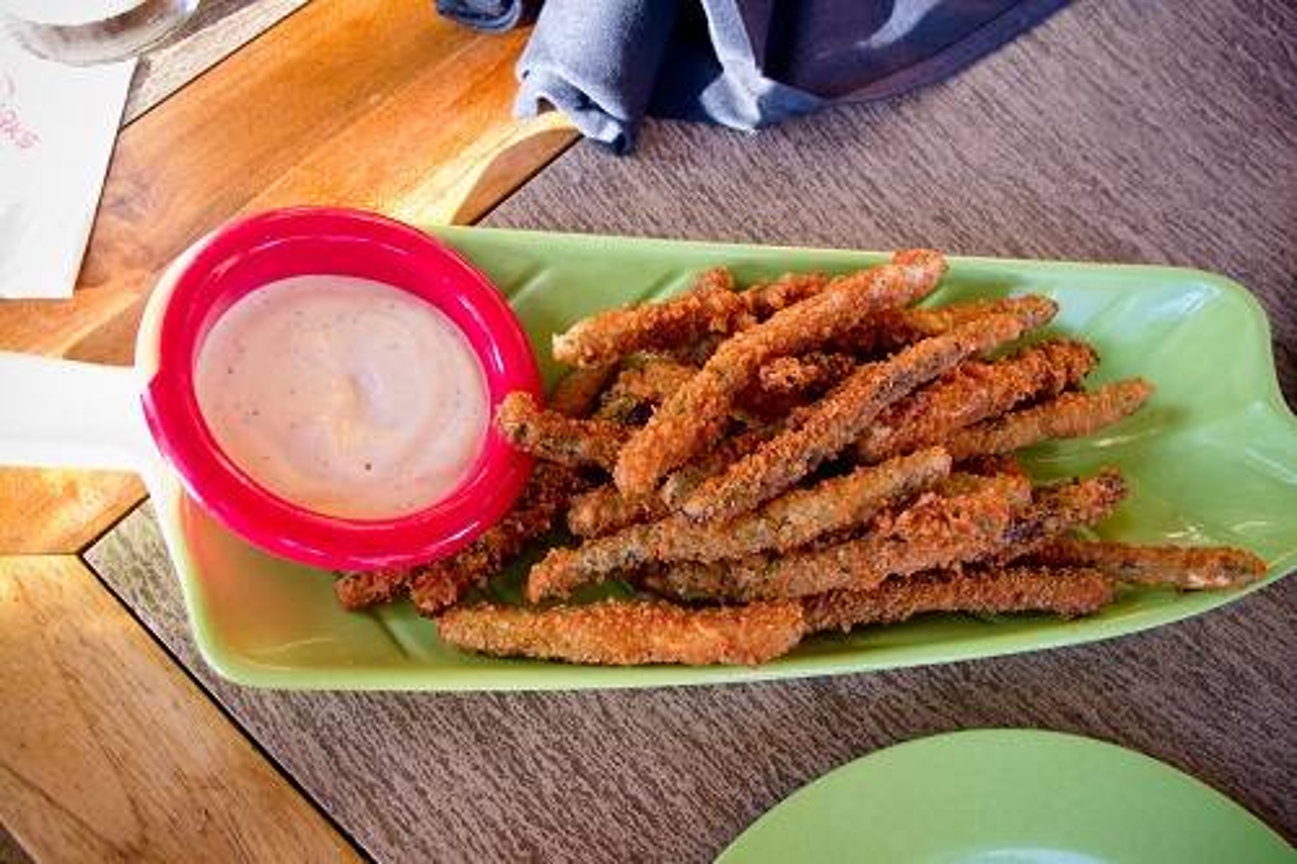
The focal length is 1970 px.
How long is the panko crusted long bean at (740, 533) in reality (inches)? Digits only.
3
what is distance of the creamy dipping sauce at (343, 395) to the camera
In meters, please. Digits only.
0.40
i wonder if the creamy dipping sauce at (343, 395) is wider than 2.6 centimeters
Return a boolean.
true
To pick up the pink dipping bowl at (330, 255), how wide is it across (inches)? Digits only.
3
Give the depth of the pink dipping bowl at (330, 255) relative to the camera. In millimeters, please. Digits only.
409
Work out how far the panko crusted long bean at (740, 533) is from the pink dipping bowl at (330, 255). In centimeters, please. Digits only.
10
